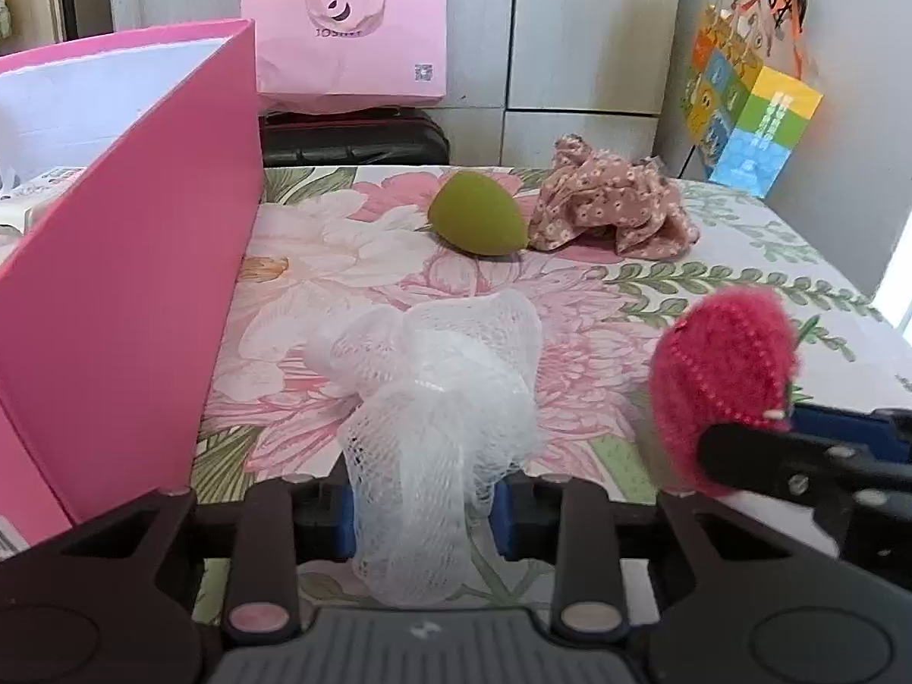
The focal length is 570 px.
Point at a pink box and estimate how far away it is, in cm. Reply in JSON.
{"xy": [33, 406], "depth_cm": 8.3}
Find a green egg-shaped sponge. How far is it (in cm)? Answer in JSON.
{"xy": [472, 214], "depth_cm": 28.4}
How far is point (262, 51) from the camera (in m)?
0.760
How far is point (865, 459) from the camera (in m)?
0.098
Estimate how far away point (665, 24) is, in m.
0.944
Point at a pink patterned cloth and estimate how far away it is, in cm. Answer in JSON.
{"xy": [589, 190], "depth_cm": 28.1}
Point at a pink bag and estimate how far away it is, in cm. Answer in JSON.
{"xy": [349, 23], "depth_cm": 76.6}
